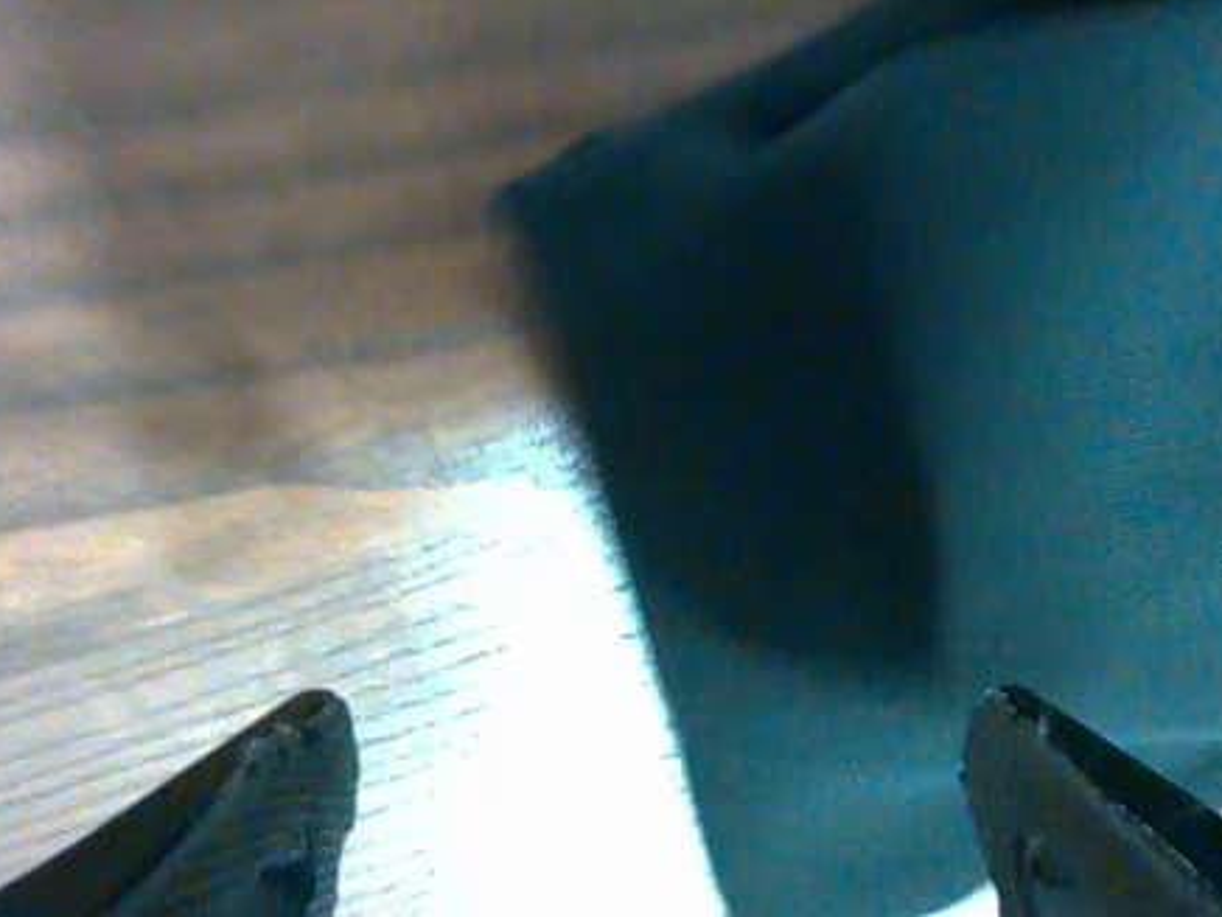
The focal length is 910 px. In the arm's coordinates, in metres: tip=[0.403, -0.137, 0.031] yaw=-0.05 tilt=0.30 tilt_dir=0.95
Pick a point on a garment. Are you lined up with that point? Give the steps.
Garment: pixel (1046, 298)
Where the gripper would land: (613, 580)
Gap right in the picture: about 0.064 m
Gap up in the picture: about 0.042 m
Picture right, in the arm's axes = (cos(yaw), sin(yaw)) = (cos(-0.05), sin(-0.05)) = (0.999, -0.050)
Picture up, in the arm's axes = (-sin(yaw), cos(yaw)) = (0.050, 0.999)
Move = gap right * picture right + gap up * picture up = 0.064 * (0.999, -0.050) + 0.042 * (0.050, 0.999) = (0.066, 0.039) m
Target = tip + move = (0.403, -0.137) + (0.066, 0.039) = (0.469, -0.098) m
Length of the move = sqrt(0.066^2 + 0.039^2) = 0.077 m
Lined up (within 0.02 m)? 0.077 >= 0.02, so no
